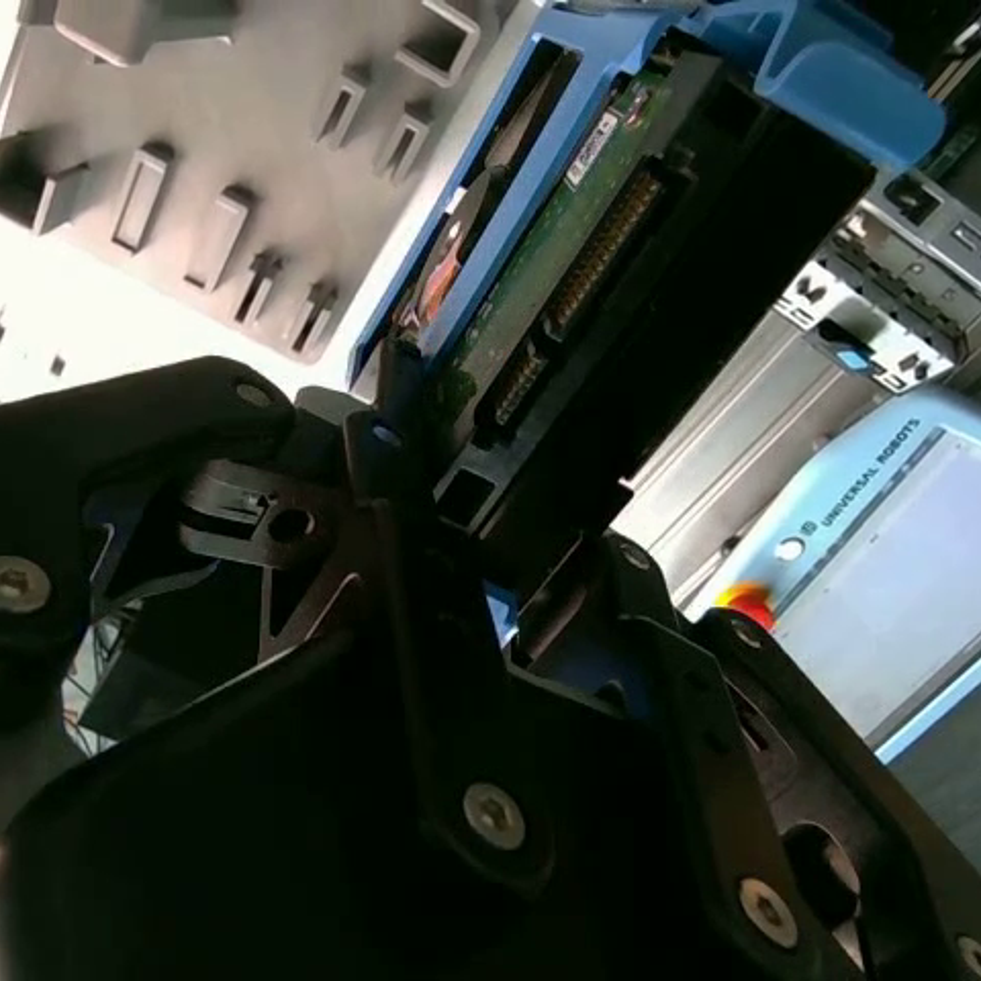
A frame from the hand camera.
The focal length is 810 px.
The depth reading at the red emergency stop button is 50.8 cm.
